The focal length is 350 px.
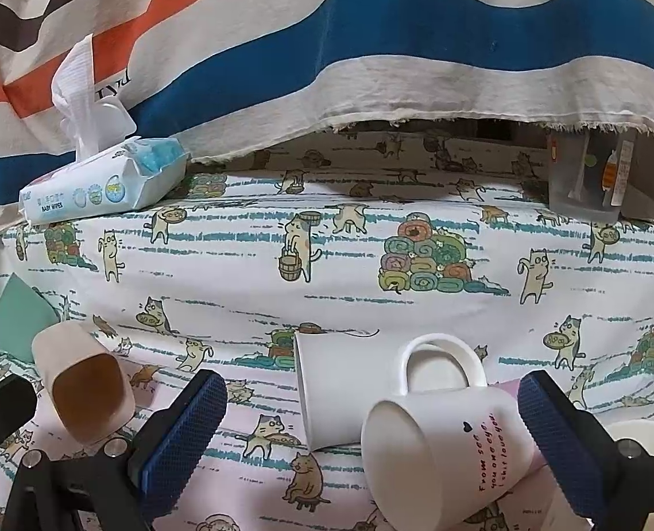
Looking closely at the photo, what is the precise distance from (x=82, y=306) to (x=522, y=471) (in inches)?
17.06

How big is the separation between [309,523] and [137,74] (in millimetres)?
458

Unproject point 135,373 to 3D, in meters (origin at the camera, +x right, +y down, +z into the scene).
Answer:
(-0.190, 0.102, 0.296)

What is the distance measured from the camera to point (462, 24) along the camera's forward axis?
0.213 metres

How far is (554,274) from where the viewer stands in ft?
0.853

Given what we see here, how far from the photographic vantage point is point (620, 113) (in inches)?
6.32

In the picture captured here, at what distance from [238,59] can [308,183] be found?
0.152 m

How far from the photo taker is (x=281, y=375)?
1.045 feet

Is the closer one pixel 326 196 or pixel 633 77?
pixel 633 77

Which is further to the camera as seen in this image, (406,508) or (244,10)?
(244,10)

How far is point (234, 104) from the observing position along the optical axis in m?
0.316

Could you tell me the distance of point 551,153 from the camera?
0.258 metres

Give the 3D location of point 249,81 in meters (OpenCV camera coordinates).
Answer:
(-0.078, -0.174, 0.298)

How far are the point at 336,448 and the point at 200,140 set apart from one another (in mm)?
334

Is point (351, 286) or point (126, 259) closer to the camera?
point (351, 286)

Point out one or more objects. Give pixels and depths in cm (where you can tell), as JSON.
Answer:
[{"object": "plain white cup", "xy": [345, 388], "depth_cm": 19.7}, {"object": "beige cup", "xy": [86, 388], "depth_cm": 25.8}, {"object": "clear container", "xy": [589, 176]}]

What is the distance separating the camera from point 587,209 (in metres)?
0.241

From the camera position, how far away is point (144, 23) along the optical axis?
12.00 inches
